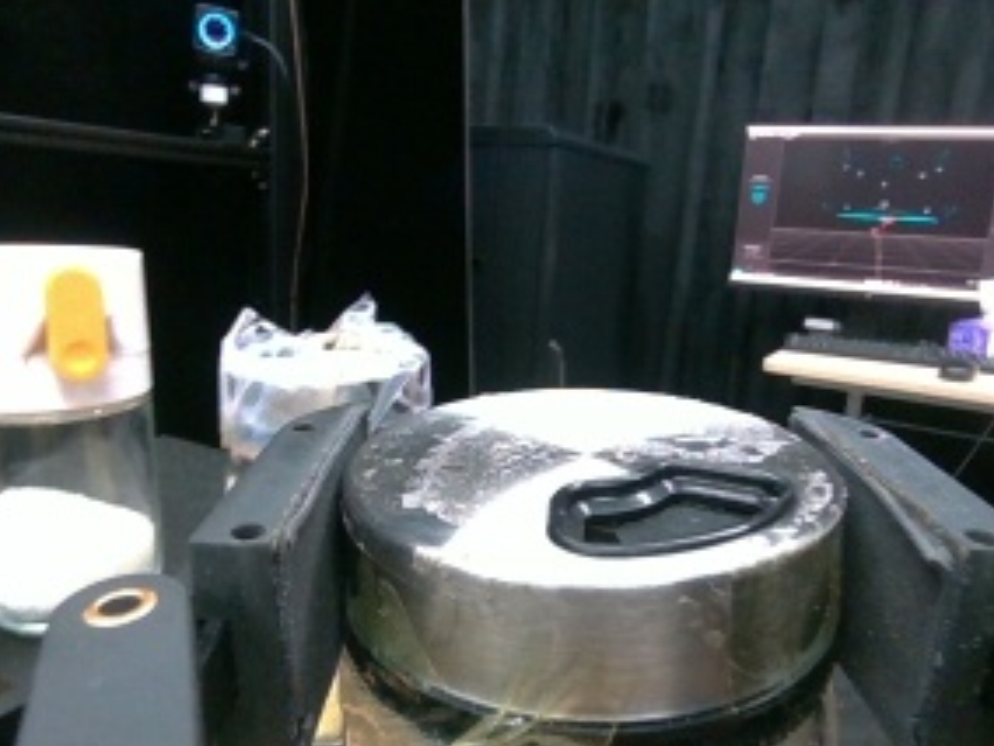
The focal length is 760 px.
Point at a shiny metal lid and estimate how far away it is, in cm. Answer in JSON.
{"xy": [596, 530], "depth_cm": 7.5}
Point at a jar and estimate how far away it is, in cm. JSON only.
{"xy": [40, 306], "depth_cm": 22.0}
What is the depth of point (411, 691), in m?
0.073
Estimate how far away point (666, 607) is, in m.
0.065
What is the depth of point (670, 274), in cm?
211.2
